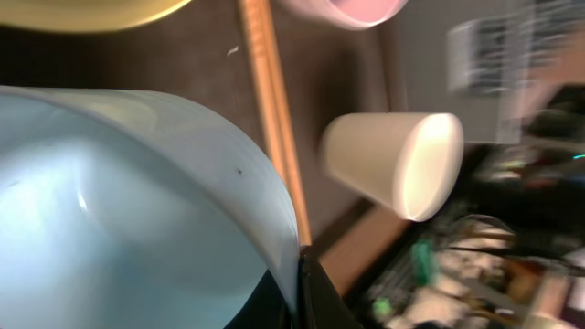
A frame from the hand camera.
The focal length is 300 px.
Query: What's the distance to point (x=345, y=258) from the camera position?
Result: Estimated at 31.3cm.
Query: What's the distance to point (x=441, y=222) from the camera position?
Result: Estimated at 40.8cm.
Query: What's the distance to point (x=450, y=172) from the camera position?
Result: Estimated at 23.7cm.
